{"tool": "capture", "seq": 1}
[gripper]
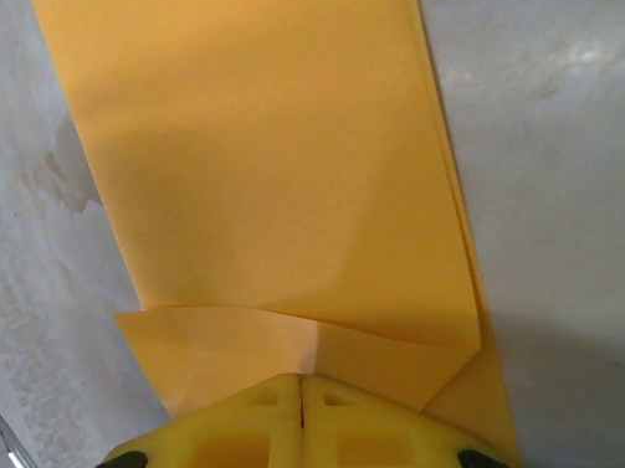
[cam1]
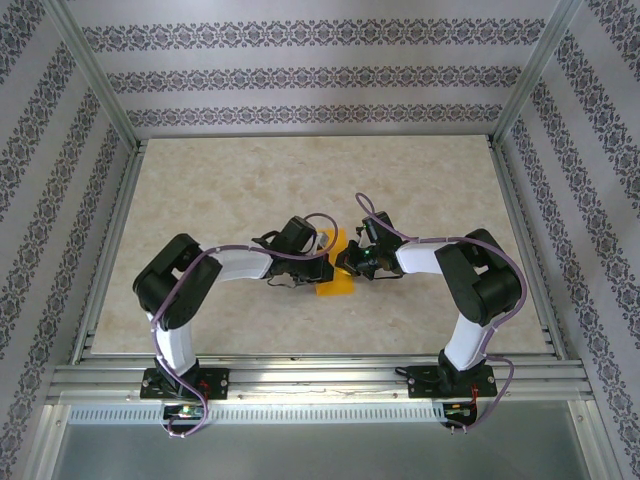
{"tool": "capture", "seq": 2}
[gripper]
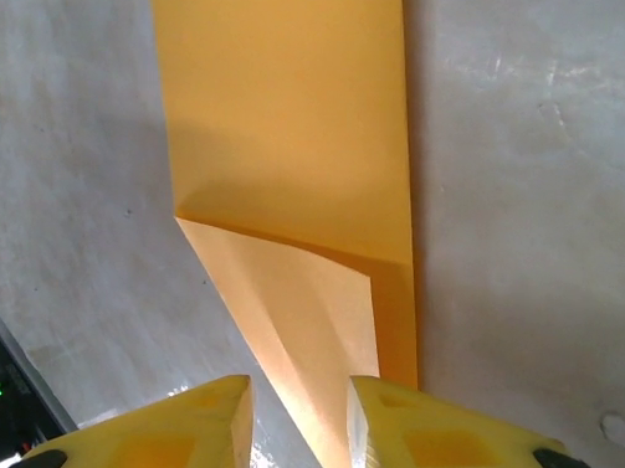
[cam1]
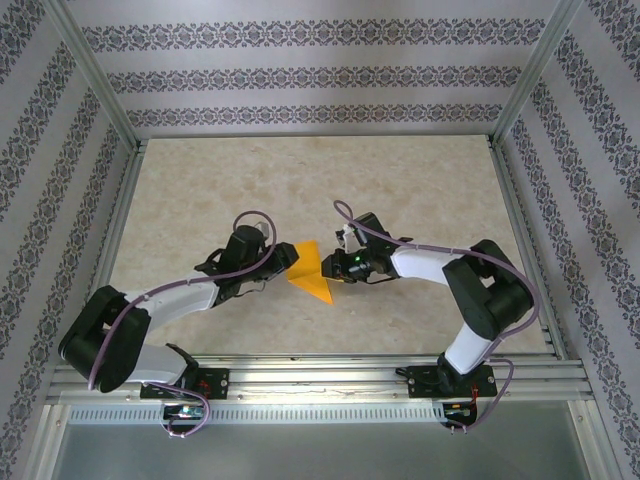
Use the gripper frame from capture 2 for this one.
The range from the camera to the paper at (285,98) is 124 mm.
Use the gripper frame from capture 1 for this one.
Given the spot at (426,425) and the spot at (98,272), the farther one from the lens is the spot at (98,272).
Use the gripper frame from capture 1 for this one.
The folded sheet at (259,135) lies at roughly 79 mm from the camera.
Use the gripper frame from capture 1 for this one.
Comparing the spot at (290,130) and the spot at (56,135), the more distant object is the spot at (56,135).
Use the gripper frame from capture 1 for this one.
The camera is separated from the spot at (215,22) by 76 mm.
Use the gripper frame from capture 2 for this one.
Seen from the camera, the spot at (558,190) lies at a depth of 85 mm.
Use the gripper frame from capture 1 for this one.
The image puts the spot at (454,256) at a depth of 61 mm.
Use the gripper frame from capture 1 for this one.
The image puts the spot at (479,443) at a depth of 68 mm.
